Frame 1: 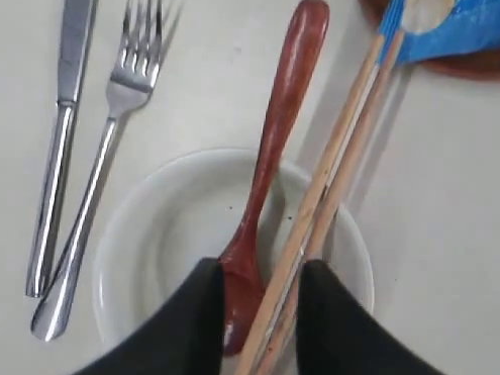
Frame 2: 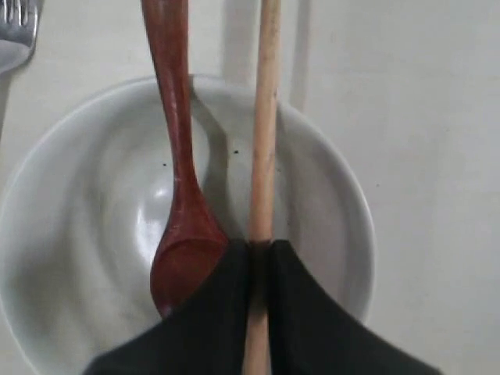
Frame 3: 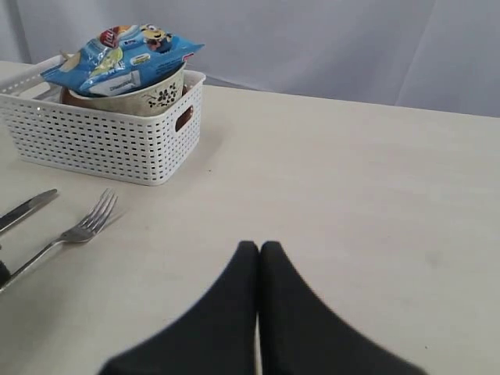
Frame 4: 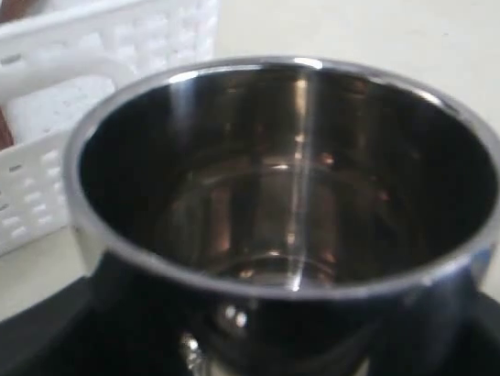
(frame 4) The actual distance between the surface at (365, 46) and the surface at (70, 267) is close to 18 centimeters.
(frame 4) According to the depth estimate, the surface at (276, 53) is 23 centimeters from the camera.
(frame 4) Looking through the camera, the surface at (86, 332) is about 8 centimeters away.
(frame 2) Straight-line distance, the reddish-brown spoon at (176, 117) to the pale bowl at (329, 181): 6 centimeters.
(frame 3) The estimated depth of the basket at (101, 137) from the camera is 41 centimeters.
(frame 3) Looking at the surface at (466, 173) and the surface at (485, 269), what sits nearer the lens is the surface at (485, 269).
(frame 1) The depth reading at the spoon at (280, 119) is 21 centimeters.
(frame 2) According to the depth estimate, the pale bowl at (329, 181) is 14 centimeters from the camera.
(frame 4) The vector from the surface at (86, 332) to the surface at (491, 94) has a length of 23 centimeters.
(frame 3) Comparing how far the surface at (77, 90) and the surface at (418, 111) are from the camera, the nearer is the surface at (77, 90).
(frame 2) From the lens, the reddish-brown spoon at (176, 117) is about 13 centimeters away.
